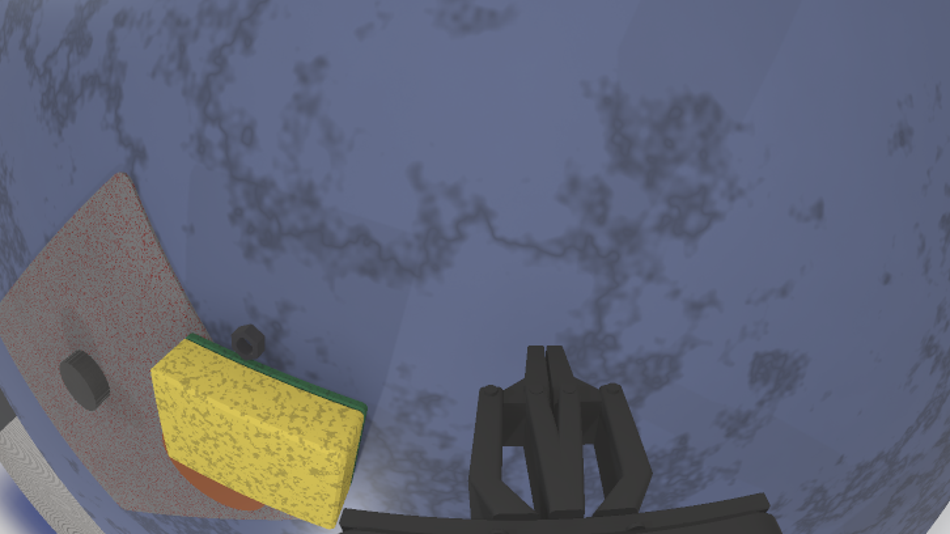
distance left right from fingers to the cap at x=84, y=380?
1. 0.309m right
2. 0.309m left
2. 0.309m left

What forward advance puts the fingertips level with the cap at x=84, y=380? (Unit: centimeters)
0.5cm

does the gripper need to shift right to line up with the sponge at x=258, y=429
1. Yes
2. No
2. No

